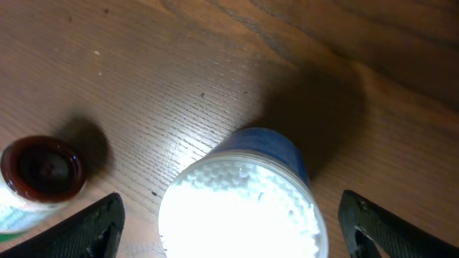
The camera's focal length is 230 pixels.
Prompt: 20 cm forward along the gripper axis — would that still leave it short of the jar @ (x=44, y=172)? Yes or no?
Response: No.

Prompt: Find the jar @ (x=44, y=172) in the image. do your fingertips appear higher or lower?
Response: Lower.

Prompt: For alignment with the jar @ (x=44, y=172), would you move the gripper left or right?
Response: left

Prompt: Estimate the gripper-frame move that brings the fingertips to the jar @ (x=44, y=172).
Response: 15.2 cm to the left, 4.2 cm down, 8.5 cm forward.

